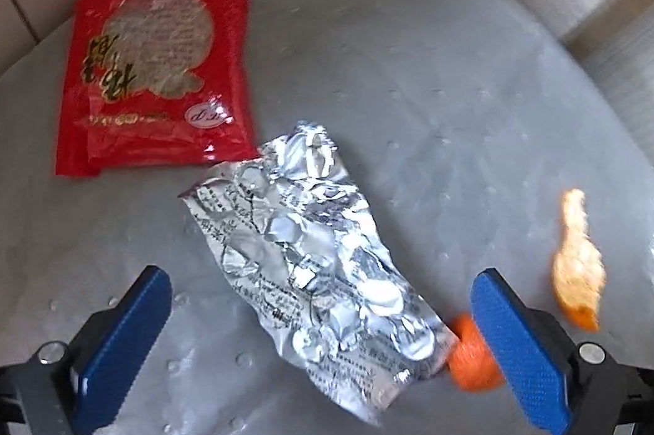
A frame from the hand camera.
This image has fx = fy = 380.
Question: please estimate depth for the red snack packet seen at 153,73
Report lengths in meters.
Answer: 0.153 meters.

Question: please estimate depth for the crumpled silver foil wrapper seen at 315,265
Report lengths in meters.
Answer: 0.149 meters.

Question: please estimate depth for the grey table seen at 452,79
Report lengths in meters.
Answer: 0.197 meters.

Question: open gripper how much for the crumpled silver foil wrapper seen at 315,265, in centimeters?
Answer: 5.5 centimeters.

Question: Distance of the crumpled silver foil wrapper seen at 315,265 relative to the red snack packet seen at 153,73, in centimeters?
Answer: 10.7 centimeters.

